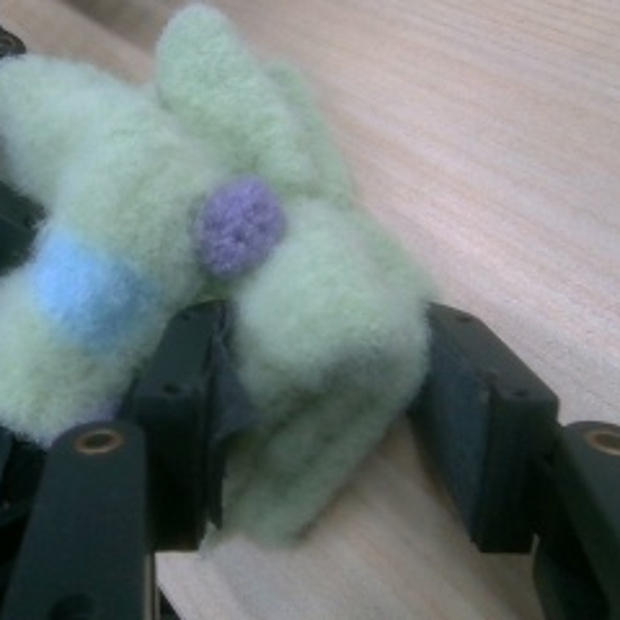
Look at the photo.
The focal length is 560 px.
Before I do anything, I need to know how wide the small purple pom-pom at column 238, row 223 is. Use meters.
0.014 meters
